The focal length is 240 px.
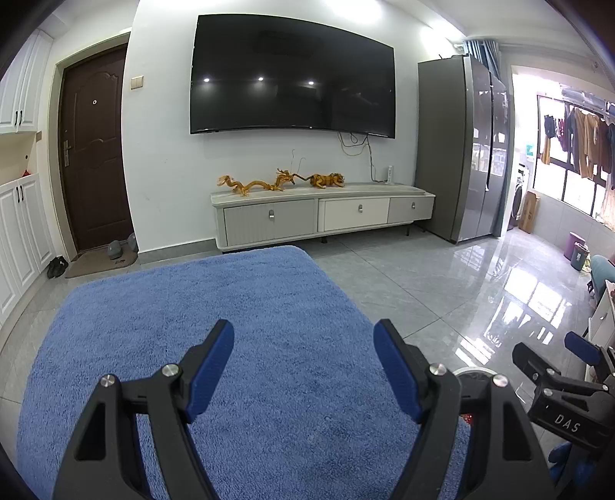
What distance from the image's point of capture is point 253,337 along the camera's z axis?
300 mm

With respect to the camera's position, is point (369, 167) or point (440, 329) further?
point (369, 167)

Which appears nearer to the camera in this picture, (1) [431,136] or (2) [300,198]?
(2) [300,198]

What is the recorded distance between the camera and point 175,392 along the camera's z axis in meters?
0.06

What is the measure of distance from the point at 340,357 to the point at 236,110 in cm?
145.7

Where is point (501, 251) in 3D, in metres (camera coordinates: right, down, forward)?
(1.944, -0.073, 1.729)

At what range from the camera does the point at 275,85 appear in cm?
120.2

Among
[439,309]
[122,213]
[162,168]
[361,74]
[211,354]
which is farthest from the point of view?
[122,213]

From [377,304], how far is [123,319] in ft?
3.44

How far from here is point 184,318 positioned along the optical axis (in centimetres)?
32.5

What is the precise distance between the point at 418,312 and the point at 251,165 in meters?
1.33

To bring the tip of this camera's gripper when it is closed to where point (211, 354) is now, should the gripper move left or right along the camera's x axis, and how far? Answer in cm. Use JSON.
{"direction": "left", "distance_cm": 3.7}

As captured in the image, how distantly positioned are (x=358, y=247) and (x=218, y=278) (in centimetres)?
138.4

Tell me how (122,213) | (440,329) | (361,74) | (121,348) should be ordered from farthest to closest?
(122,213)
(361,74)
(440,329)
(121,348)

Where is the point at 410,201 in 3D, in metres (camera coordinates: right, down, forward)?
(0.884, -0.479, 1.778)

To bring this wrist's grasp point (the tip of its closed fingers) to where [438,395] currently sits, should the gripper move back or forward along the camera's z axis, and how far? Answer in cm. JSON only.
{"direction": "back", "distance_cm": 7.1}

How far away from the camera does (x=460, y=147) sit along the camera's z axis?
1.49 m

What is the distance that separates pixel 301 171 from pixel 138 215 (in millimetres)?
1187

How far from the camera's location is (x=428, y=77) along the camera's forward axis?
58.70 inches

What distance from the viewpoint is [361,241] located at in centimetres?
180.2

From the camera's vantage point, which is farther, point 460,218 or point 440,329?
point 460,218

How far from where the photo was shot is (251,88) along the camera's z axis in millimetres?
1157

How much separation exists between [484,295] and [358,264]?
0.87 metres

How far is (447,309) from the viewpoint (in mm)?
1051

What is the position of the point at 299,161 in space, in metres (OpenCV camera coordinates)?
(-0.031, -0.691, 1.572)

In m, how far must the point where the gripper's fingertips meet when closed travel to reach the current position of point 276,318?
0.22

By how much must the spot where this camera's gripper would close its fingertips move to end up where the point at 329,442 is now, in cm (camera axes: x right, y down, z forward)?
(2.5, 14.0, 4.4)
